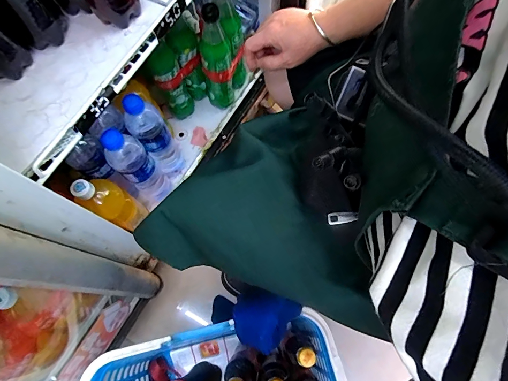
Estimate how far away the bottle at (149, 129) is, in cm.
60.8
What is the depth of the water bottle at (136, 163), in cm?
59.2
